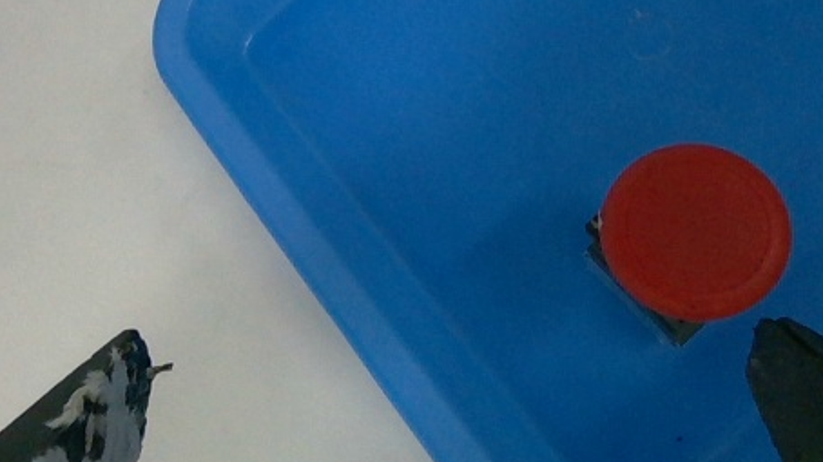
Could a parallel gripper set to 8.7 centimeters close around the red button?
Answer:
Yes.
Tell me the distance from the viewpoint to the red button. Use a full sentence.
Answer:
The estimated depth of the red button from the camera is 15.2 centimeters.
